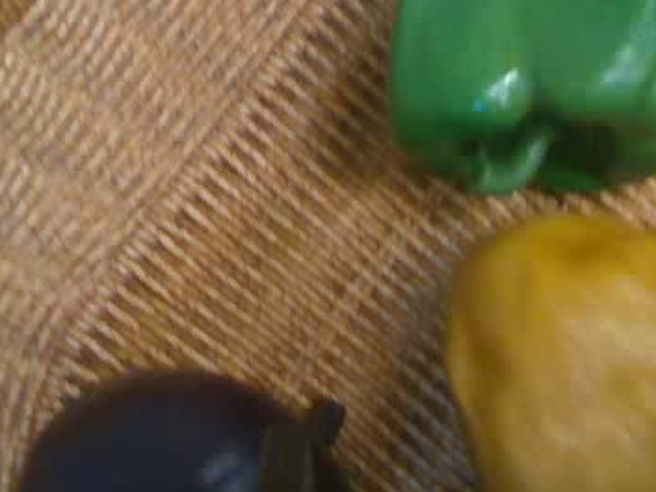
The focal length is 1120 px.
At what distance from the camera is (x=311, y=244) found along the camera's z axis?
0.283 metres

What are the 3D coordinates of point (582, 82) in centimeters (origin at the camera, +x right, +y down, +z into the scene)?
(5.0, -3.2, 22.0)

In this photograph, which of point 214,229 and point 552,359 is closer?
point 552,359

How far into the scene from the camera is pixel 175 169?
28.6 centimetres

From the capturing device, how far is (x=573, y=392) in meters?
0.221

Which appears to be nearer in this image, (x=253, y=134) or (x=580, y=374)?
(x=580, y=374)

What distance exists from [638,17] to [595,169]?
42 millimetres

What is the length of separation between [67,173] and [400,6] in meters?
0.099

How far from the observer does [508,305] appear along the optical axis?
0.230m

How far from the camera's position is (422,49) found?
23.0cm

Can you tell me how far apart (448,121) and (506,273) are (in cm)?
3.4

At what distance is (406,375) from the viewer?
27.7 centimetres

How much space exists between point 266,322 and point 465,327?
6.4 centimetres

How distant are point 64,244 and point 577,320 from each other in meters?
0.132

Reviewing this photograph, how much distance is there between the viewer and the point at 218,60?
28.6 cm

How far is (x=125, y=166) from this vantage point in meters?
0.286

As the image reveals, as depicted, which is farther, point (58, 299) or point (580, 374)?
point (58, 299)

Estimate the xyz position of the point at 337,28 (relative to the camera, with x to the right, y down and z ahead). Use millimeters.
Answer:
(2, -55, 285)

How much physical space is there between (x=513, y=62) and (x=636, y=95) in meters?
0.025

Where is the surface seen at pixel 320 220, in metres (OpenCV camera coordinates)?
(-0.002, -0.007, 0.283)

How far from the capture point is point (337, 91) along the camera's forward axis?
0.285m
